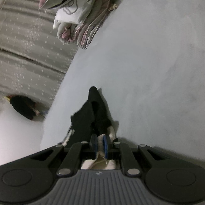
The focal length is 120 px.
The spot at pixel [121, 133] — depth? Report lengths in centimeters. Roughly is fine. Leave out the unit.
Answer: 17
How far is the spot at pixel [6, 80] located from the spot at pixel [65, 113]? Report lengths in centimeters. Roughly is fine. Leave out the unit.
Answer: 288
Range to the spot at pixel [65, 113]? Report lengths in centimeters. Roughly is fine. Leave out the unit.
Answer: 56
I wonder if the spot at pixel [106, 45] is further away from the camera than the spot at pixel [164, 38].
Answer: yes
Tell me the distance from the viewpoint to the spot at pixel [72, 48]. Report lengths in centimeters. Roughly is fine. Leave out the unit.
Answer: 224
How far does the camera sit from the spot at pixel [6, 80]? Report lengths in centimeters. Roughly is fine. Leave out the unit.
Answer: 221
